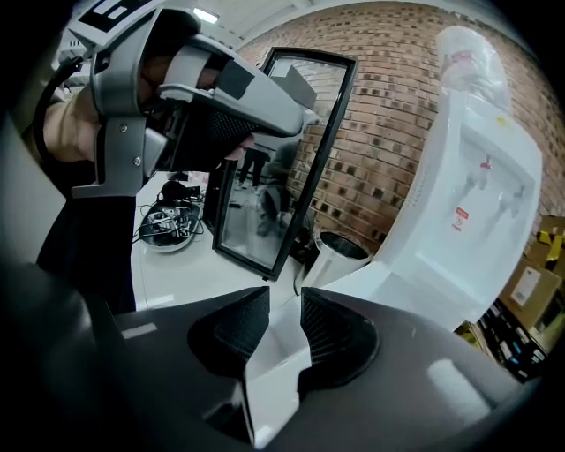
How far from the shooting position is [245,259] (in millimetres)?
619

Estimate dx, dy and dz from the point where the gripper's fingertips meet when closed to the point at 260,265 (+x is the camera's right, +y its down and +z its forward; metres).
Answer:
(-0.105, 0.152, 0.504)

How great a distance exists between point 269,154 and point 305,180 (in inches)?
7.55

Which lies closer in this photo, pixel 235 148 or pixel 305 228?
pixel 235 148

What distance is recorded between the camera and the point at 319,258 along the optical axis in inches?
19.72

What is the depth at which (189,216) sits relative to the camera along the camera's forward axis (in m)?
0.655

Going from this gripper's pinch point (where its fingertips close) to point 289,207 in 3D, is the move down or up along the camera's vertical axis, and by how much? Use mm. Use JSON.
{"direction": "up", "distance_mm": 110}

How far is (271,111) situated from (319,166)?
1.248 ft

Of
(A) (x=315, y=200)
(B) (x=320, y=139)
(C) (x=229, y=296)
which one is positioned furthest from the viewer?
(A) (x=315, y=200)

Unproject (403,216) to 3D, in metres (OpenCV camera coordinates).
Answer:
(0.358, -0.017, 0.322)

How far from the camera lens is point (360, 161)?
0.575 m

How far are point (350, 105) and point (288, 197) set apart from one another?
650 millimetres

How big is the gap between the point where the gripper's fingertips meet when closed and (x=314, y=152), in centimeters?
45.0

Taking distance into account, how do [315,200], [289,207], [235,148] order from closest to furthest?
[235,148] → [289,207] → [315,200]

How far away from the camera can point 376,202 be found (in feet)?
1.814

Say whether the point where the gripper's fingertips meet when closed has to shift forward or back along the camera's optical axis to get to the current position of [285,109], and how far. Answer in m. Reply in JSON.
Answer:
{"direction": "back", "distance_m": 0.025}

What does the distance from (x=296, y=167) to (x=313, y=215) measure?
0.361 meters

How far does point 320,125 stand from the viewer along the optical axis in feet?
1.304

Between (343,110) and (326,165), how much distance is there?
13.85 inches

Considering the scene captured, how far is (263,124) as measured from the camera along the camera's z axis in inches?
3.27

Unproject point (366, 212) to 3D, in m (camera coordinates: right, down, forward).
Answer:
(0.402, -0.049, 0.585)

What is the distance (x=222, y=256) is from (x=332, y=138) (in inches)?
27.94

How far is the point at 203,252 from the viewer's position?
2.024 feet

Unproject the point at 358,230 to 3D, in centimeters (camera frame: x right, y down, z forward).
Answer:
(37.5, 4.3, 61.6)

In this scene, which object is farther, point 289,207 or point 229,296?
point 289,207

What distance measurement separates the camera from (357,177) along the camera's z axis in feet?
1.956

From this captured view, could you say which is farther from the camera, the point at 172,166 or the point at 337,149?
the point at 337,149
